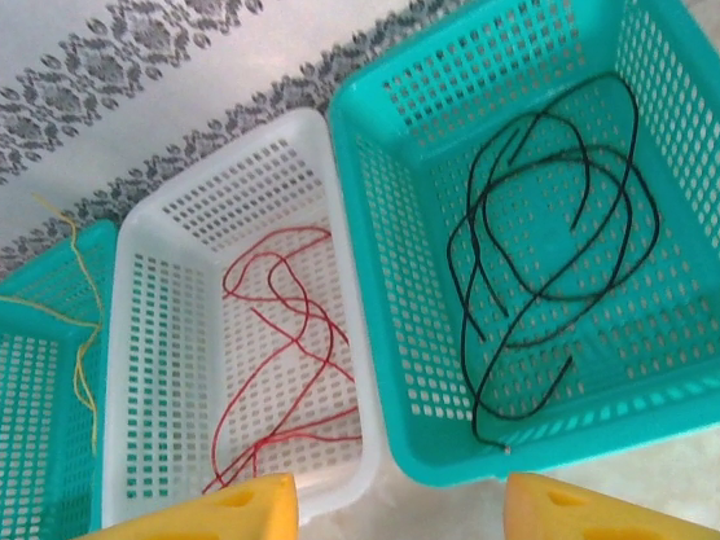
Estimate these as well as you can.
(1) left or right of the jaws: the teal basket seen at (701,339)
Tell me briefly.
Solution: Right, no doubt.
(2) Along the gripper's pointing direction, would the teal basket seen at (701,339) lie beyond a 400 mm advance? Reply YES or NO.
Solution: NO.
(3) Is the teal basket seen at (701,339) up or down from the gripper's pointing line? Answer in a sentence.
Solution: The gripper should go down.
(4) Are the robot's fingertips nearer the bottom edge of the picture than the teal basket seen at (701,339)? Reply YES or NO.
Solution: YES.
